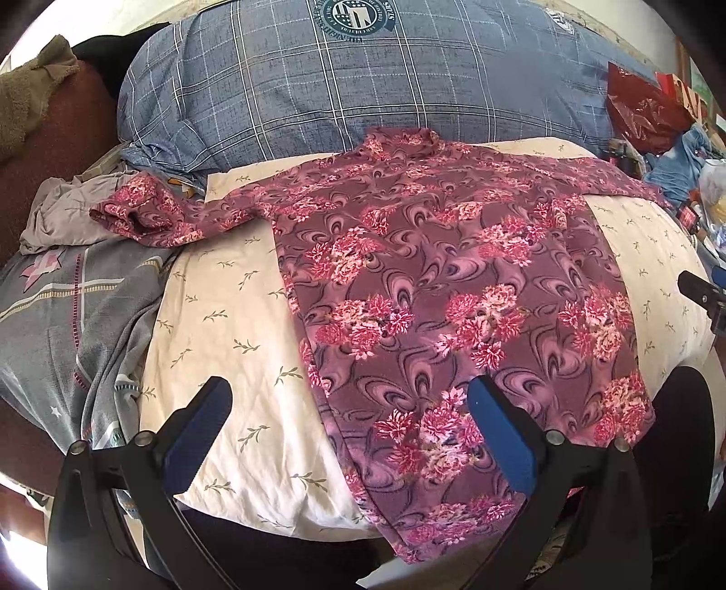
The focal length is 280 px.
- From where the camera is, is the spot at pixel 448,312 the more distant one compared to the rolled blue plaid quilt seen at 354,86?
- No
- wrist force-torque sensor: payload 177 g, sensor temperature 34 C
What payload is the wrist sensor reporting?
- 177 g
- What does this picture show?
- A purple and pink floral long-sleeved garment is spread out on a cream cloth with a leaf pattern, with blue plaid fabric behind it and two dark gripper arms in front.
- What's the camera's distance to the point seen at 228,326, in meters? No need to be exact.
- 0.23 meters
